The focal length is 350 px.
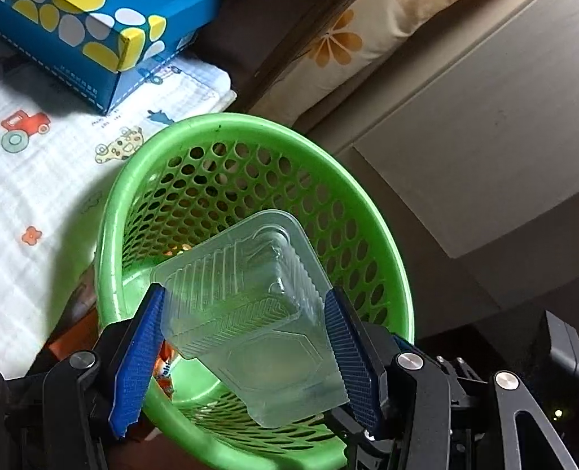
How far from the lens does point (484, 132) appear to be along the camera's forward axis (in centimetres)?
51.7

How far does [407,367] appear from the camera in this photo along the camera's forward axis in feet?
0.254

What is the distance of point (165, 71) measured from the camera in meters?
0.298

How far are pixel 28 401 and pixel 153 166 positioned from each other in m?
0.165

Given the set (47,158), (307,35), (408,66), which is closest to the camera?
(47,158)

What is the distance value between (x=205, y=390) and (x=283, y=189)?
0.866 ft

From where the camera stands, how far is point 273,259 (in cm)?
11.6

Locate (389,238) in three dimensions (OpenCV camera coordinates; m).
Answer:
(0.096, 0.004, 0.325)

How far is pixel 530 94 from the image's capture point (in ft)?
1.442

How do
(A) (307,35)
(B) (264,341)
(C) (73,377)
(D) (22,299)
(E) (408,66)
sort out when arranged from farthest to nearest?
1. (E) (408,66)
2. (A) (307,35)
3. (D) (22,299)
4. (B) (264,341)
5. (C) (73,377)

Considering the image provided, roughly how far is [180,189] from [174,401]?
0.829 ft

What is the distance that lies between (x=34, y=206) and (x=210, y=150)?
141 mm

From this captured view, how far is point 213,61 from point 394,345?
35.0cm

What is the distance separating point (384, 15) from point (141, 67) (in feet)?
1.523

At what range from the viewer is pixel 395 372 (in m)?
0.079

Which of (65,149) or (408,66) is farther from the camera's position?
(408,66)

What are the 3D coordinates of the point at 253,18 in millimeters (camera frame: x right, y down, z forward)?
(-31, -214, 298)

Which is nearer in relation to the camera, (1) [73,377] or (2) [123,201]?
(1) [73,377]

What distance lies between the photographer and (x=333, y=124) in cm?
77.9

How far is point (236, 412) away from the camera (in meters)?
0.326

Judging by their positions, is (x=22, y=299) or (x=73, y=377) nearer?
(x=73, y=377)

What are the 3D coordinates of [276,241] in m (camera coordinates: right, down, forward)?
(-0.005, 0.002, 0.125)

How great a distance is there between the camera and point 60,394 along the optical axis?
0.188 feet
